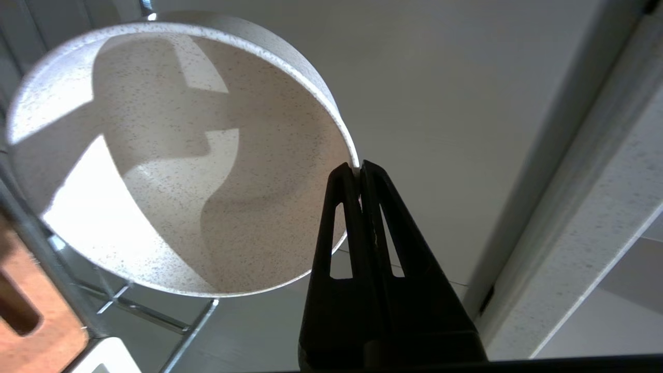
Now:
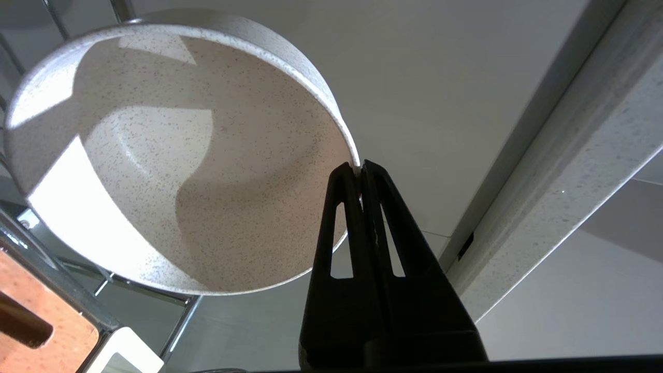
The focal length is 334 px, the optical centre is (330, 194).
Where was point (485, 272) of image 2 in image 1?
[506, 327]
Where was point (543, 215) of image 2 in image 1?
[563, 259]
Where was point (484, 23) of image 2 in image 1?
[482, 62]
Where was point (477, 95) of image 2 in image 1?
[482, 132]
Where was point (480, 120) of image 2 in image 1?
[487, 157]
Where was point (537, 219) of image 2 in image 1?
[557, 264]
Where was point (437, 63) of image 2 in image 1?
[441, 101]
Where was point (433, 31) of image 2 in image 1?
[435, 71]
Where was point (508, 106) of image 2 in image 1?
[515, 143]
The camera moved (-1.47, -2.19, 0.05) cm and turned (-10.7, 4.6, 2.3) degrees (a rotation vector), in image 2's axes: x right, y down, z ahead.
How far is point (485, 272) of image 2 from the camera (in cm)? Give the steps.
Match in image 1: (506, 327)
Lens distortion: small
With the camera's turn undone = (506, 327) rotated by (10.7, -4.6, -2.3) degrees = (469, 250)
Parallax in y = 250 - 272 = -22 px
Pixels from centre = 250 - 194 = 56 px
Depth = (focal length * move down - pixels from centre * move ahead) / parallax = (334 * (-2.19) - 56 * 0.05) / (-22) = (-731.46 - 2.8) / (-22) = -734.26 / (-22) = 33.4 cm
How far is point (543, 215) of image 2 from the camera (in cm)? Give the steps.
Match in image 1: (563, 259)
Lens distortion: small
With the camera's turn undone = (563, 259) rotated by (10.7, -4.6, -2.3) degrees = (523, 186)
Parallax in y = 186 - 215 = -29 px
Pixels from centre = 186 - 194 = -8 px
Depth = (focal length * move down - pixels from centre * move ahead) / parallax = (334 * (-2.19) - (-8) * 0.05) / (-29) = (-731.46 - (-0.4)) / (-29) = -731.06 / (-29) = 25.2 cm
